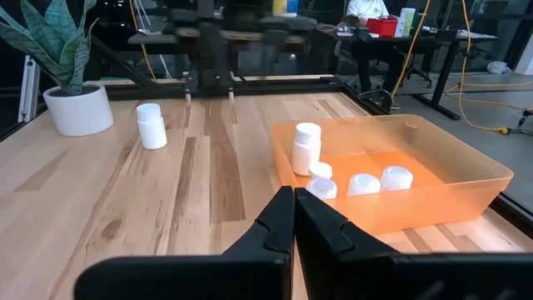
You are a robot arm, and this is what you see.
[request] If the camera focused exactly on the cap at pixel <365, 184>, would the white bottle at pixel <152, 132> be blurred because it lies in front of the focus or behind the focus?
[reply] Behind the focus.
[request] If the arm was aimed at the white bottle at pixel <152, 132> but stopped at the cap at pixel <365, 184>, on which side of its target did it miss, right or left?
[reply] Right.
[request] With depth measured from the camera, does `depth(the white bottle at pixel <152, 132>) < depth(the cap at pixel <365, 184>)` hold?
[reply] No.
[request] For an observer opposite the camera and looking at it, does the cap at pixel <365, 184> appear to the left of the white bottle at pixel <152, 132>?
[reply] Yes.
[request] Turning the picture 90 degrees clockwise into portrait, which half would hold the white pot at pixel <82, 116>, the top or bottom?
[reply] Top.
